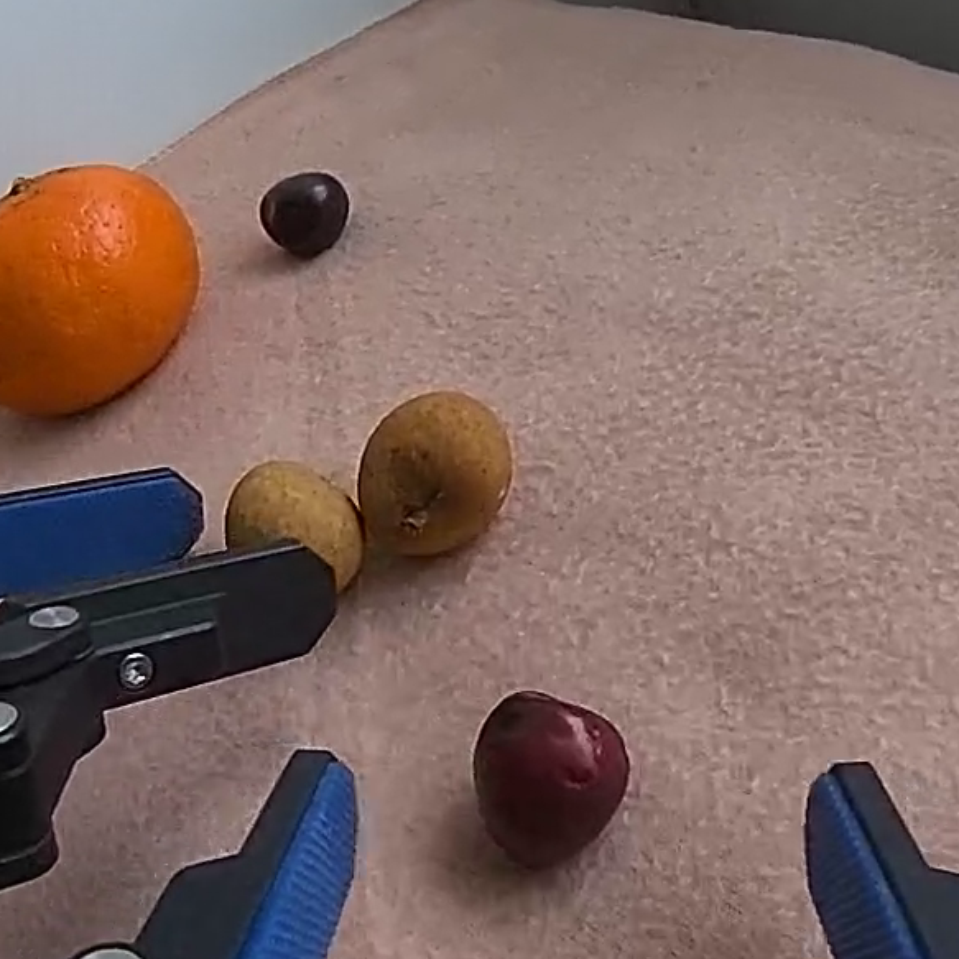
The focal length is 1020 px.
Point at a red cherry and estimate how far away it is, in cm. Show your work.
Pixel: (550, 777)
Opposite edges: (477, 732), (607, 825)
Apparent size = √((607 − 477)² + (825 − 732)²) = 160 px
Actual size ≈ 2.2 cm
Depth = focal length × actual size / apparent size = 1020 × 2.2 / 160 = 14.0 cm
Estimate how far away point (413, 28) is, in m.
0.341
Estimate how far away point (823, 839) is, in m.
0.110
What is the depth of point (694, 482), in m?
0.182
